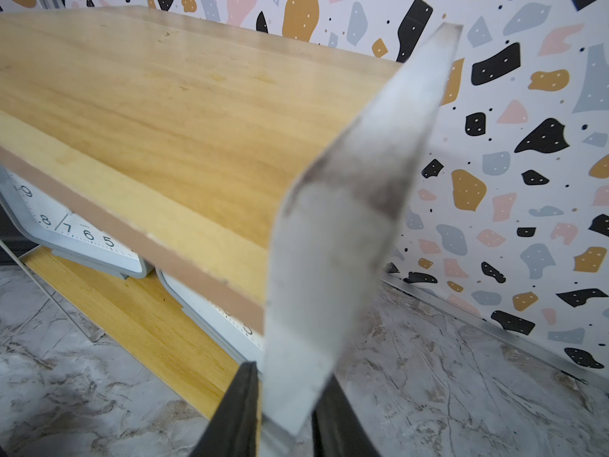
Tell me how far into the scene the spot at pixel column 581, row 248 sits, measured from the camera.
36.1 cm.
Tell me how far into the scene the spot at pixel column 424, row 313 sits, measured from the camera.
44.8 cm.
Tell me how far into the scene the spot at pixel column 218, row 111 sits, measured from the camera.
9.7 cm.
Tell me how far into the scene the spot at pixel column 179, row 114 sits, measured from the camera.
9.2 cm.
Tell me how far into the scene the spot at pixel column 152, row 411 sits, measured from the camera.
29.3 cm.
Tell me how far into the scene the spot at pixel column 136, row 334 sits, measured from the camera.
20.0 cm.
